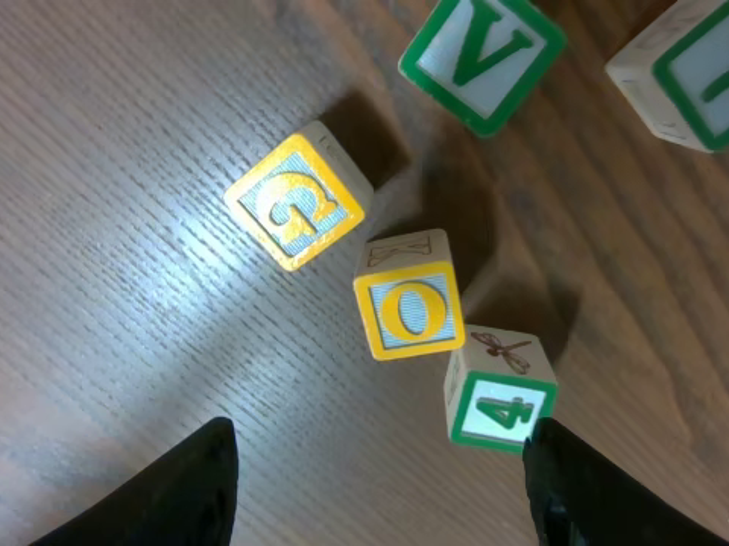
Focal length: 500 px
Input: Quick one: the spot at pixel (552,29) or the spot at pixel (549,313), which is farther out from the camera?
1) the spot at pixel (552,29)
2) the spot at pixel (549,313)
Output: 2
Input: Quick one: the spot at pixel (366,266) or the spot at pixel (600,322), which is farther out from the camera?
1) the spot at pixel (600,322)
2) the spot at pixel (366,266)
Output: 1
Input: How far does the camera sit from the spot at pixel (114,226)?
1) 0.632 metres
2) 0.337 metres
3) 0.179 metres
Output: 3
